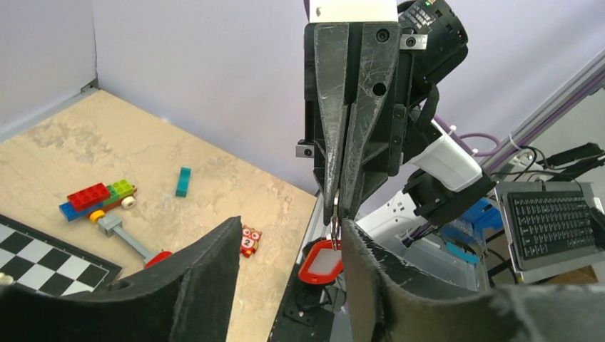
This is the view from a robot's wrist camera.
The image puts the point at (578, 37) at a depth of 56.0 cm.
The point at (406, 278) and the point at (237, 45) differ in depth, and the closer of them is the point at (406, 278).
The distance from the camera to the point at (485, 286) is 94.0 cm.
